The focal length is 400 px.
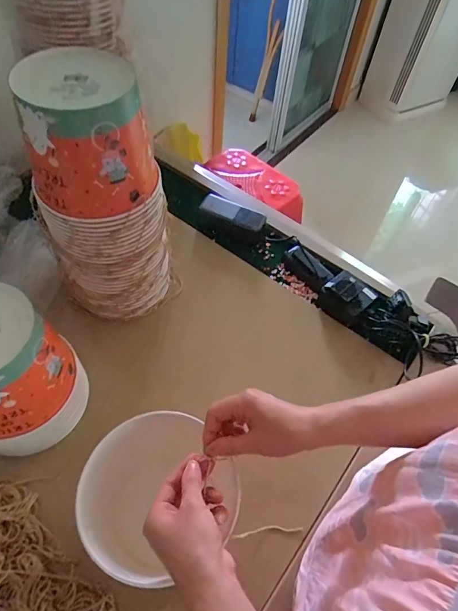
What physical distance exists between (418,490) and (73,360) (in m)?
0.44

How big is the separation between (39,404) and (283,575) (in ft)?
1.14

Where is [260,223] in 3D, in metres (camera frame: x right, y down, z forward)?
(0.063, -0.161, 0.797)

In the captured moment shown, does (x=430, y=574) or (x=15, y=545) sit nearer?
(x=430, y=574)

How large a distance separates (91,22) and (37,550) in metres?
0.68

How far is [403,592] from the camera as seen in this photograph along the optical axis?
27.1 cm

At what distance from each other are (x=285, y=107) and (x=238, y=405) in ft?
7.08

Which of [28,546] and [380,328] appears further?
[380,328]

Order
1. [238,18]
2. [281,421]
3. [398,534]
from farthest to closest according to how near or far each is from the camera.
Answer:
[238,18], [281,421], [398,534]

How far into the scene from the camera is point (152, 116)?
1.41 meters

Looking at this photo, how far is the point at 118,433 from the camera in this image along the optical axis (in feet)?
1.44

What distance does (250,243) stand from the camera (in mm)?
804

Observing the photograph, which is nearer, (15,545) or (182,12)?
(15,545)

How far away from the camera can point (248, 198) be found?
0.88 meters

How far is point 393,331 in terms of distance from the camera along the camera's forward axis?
66.1 cm

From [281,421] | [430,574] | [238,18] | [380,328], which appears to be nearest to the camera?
[430,574]

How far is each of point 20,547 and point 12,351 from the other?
0.761ft

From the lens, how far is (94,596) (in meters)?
0.45

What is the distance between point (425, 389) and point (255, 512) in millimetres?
422

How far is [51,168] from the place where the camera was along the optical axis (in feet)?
1.49

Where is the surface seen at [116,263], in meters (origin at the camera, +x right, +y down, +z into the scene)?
(-0.159, -0.060, 0.571)

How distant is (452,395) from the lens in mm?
393

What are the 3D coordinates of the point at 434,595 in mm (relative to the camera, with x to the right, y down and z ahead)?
(126, 178, 247)
